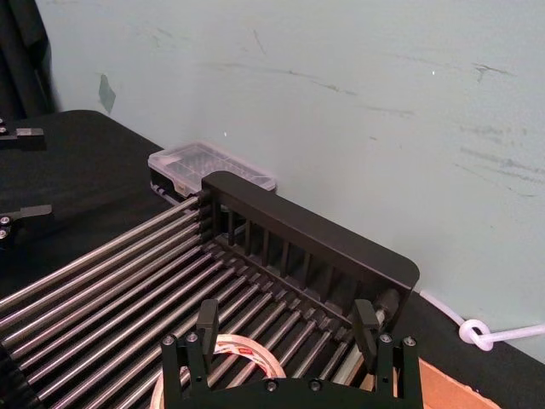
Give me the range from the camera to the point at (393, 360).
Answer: The depth of the point at (393, 360) is 15.0 centimetres.
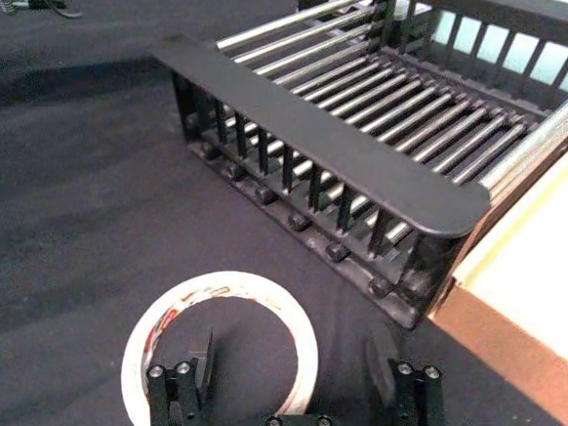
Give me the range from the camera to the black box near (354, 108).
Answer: The depth of the black box near (354, 108) is 33.2 centimetres.
